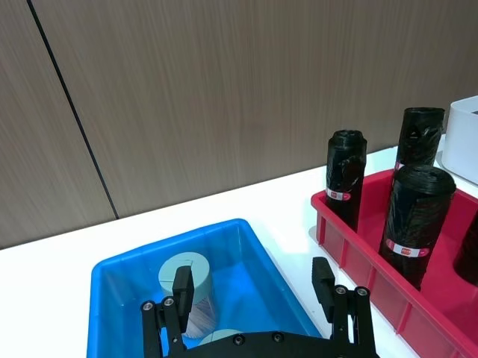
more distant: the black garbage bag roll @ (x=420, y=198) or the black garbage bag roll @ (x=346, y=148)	The black garbage bag roll @ (x=346, y=148).
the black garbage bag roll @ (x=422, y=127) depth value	348 mm.
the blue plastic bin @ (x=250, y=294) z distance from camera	344 mm.
